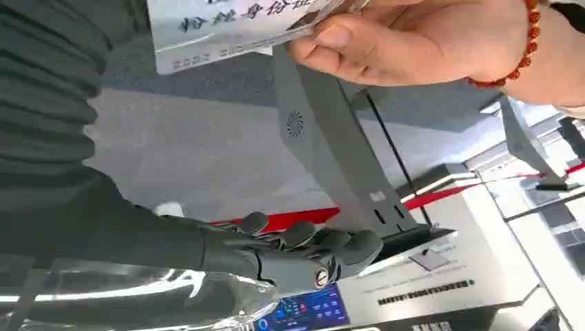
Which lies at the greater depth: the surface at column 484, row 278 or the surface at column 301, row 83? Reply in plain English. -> That's the surface at column 484, row 278.
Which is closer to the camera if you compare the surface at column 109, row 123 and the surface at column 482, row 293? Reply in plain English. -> The surface at column 109, row 123 is nearer.
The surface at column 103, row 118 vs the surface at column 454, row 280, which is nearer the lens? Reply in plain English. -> That's the surface at column 103, row 118.
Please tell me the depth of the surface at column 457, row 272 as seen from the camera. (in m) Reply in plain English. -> Looks like 4.18 m.
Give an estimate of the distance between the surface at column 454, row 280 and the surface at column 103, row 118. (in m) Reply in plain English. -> Estimated: 4.61 m.
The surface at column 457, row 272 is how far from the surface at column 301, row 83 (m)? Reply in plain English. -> About 4.25 m.
